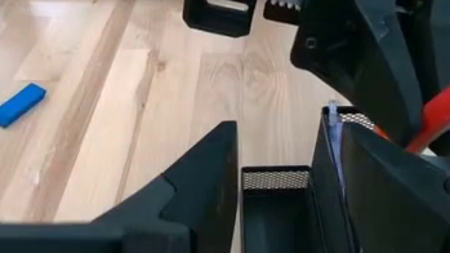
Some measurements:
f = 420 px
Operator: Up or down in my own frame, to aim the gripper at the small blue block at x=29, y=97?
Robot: down
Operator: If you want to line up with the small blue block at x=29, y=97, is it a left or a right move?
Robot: left
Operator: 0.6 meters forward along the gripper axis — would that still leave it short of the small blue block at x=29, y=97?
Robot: no
